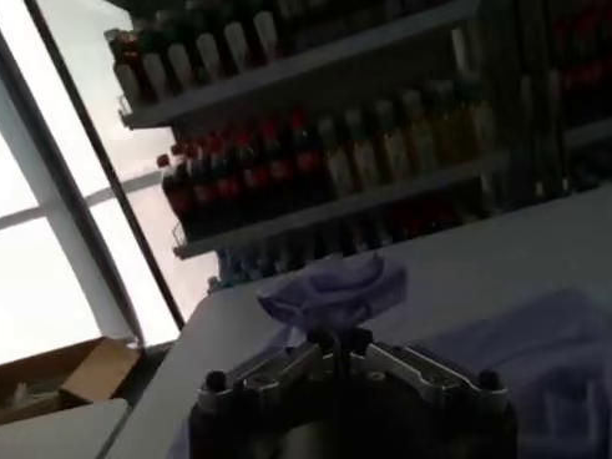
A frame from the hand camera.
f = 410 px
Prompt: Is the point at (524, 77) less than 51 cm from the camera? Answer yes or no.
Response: No

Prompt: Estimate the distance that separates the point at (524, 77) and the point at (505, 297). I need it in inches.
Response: They're about 26.2 in apart.

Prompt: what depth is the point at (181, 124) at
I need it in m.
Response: Maybe 1.374 m.

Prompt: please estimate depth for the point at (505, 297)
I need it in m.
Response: Approximately 0.369 m.

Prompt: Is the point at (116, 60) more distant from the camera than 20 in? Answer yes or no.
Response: Yes

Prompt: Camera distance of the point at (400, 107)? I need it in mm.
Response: Depth: 1015 mm.

